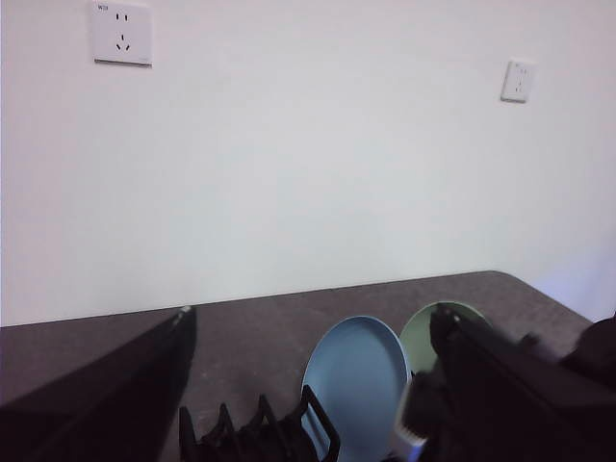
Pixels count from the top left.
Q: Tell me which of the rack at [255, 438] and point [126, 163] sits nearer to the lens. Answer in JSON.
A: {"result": "rack at [255, 438]"}
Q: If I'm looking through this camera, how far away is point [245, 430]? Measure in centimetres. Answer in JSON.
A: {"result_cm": 59.3}
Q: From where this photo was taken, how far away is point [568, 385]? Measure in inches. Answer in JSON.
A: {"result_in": 3.3}
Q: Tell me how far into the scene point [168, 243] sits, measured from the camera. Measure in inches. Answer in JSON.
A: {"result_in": 33.7}
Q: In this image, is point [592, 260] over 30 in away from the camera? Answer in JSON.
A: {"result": true}
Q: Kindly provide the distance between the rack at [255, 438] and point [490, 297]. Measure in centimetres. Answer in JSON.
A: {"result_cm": 71.5}
